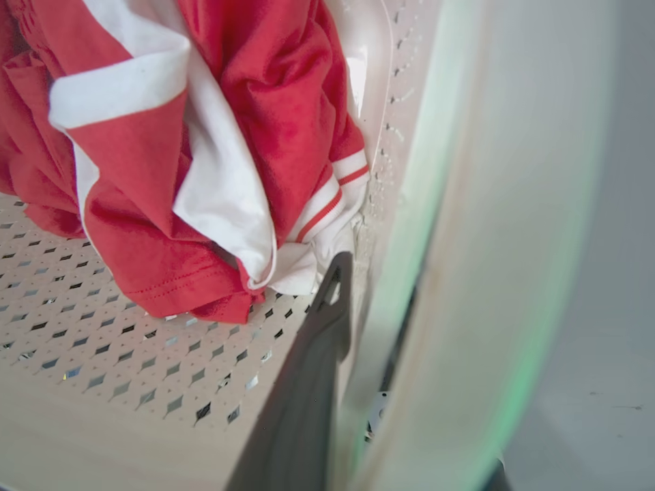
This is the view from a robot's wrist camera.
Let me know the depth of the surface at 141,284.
~160 mm
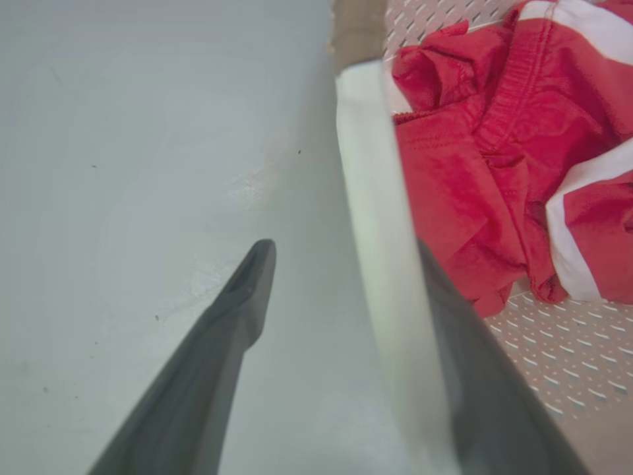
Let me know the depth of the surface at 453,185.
~211 mm
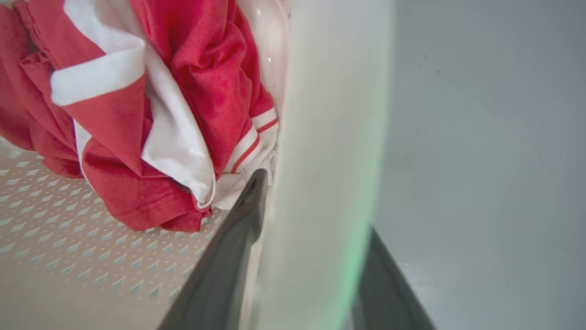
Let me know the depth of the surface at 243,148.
~141 mm
